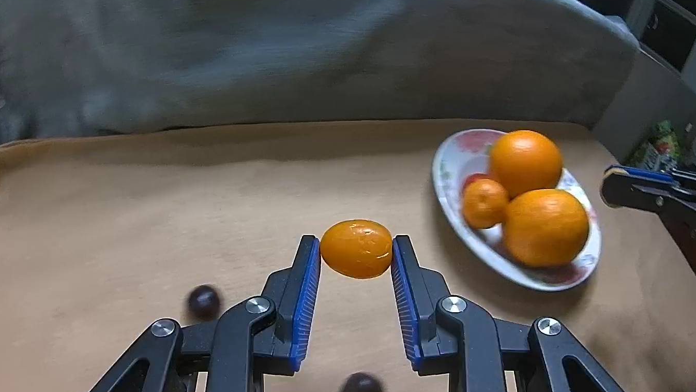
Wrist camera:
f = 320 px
the grey blanket distance from lens:
21.5 centimetres
camera proximity the small orange fruit seen at column 357, row 249 vs the tan cloth:
The small orange fruit
the small orange fruit seen at column 357, row 249 aperture needed:
2.6 centimetres
straight-line distance the small orange fruit seen at column 357, row 249 to the flowered white plate seen at column 460, row 156:
20.2 centimetres
estimated 3D distance, the tan cloth seen at column 93, row 238 to the grey blanket seen at column 331, row 13:
24.4 centimetres
